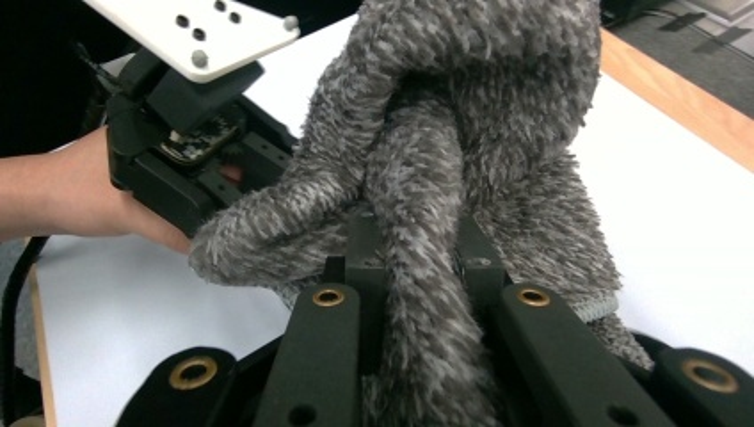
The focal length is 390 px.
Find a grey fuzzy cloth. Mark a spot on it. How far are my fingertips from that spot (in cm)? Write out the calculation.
Where the fingertips would meet: pixel (406, 235), depth ≈ 11.2 cm
Grey fuzzy cloth: pixel (450, 100), depth ≈ 10.7 cm
Forward = object depth - fingertip depth = 10.7 - 11.2 = -0.5 cm
Right of the fingertips ≈ 1.2 cm
Down from the fingertips ≈ -3.8 cm
Total distance = √(forward² + right² + down²) = √((-0.5)² + 1.2² + (-3.8)²) = 4.0 cm
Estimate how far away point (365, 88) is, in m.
0.092
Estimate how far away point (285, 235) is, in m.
0.104
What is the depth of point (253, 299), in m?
0.276
